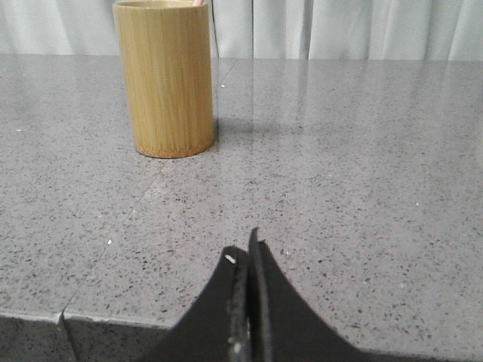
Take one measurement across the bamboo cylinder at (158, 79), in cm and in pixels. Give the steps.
Actual size ≈ 7.5 cm
Edges: (125, 81), (210, 77)
Size in pixels = √((210 - 125)² + (81 - 77)²) = 85 px
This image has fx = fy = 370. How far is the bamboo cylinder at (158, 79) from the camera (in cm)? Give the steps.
Depth = focal length · actual size / size in pixels = 370 · 7.5 / 85 = 32.6 cm
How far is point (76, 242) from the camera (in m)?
0.246
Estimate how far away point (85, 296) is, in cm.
20.5
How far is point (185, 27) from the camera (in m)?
0.302
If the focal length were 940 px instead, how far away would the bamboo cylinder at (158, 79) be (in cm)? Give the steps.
Depth = focal length · actual size / size in pixels = 940 · 7.5 / 85 = 82.9 cm
